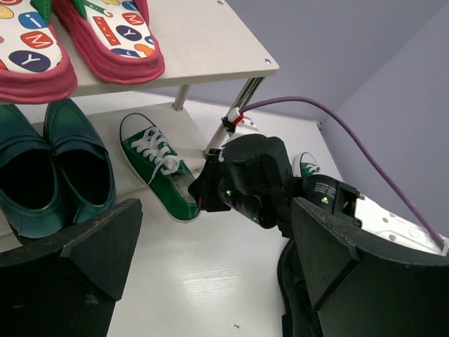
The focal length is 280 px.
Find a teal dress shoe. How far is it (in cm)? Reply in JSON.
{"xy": [80, 154], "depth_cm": 44.8}
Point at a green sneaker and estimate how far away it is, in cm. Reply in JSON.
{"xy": [153, 161], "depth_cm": 52.1}
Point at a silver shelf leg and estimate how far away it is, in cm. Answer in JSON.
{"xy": [253, 83], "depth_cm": 49.4}
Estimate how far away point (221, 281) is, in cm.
58.5
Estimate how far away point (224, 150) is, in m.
0.332
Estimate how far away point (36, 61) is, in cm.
21.5
